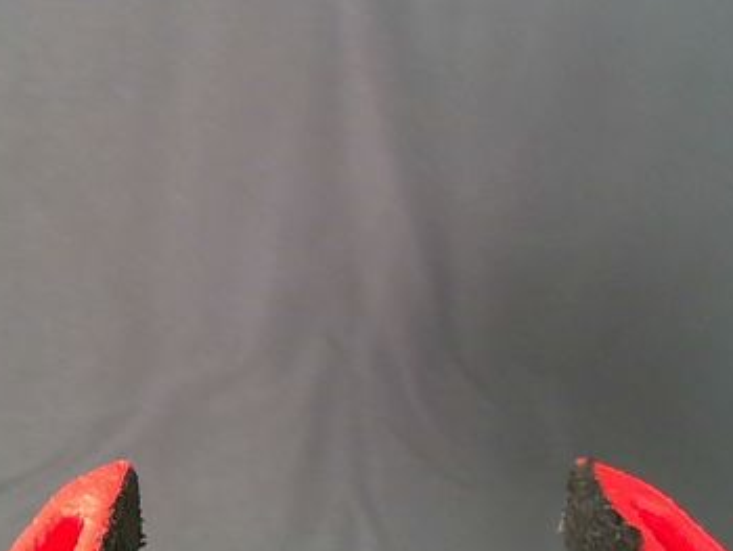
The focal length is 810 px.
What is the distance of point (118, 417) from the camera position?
0.924 feet

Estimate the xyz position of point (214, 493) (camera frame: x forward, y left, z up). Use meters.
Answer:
(0.293, 0.056, -0.081)

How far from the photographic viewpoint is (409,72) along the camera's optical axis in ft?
0.865

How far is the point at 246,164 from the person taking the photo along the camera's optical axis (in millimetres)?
265

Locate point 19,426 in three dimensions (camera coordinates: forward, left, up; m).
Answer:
(0.278, 0.124, -0.054)

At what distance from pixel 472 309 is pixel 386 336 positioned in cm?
3.1

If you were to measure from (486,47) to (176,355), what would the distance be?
14.6 cm

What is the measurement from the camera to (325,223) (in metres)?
0.273

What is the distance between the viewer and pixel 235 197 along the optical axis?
267 mm

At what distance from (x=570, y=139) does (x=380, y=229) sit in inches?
2.71

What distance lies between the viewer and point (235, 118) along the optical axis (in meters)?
0.261

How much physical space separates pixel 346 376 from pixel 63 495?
8.22 inches

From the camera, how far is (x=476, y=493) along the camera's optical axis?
304 millimetres

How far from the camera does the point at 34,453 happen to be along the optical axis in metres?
0.281

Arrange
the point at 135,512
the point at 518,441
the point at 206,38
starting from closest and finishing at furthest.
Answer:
the point at 135,512 < the point at 206,38 < the point at 518,441

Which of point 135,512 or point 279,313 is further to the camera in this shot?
point 279,313

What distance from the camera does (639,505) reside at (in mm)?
84

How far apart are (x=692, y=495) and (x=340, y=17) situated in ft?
0.710

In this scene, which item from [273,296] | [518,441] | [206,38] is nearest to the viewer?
[206,38]

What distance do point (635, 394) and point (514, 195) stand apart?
0.286ft

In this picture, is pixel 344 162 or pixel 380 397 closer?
pixel 344 162

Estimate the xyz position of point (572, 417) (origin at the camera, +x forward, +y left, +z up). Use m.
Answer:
(0.300, -0.074, -0.052)

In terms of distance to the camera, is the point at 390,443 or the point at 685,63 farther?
the point at 390,443
